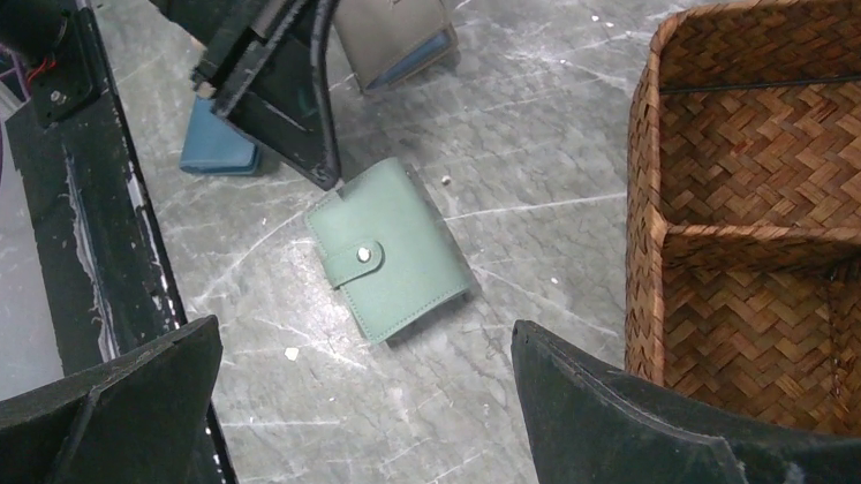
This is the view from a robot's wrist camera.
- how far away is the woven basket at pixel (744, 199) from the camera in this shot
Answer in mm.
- 278 millimeters.
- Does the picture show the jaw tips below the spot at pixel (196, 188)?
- Yes.
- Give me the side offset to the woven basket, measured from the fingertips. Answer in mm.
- Right 209 millimeters.
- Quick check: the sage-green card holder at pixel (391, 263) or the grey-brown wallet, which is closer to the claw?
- The sage-green card holder.
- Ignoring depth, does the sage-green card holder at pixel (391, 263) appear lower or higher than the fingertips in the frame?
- Higher.
